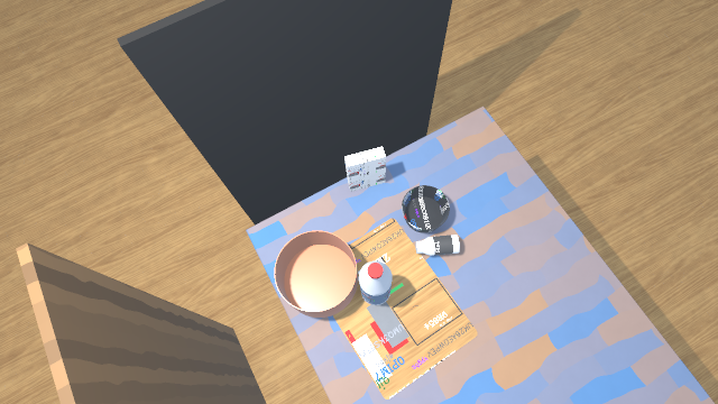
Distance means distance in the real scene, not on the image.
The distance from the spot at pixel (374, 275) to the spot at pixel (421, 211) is 12 in.
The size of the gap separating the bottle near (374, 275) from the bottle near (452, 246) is 4 in.
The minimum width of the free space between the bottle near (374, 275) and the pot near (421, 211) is 5 in.
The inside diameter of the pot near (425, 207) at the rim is 4 in.
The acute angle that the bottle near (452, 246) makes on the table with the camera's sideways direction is 5 degrees.
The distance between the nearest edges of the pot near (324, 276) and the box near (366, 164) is 6 in.
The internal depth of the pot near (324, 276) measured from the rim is 4 in.
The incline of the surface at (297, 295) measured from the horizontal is 0 degrees.
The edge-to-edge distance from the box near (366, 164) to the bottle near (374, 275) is 9 in.
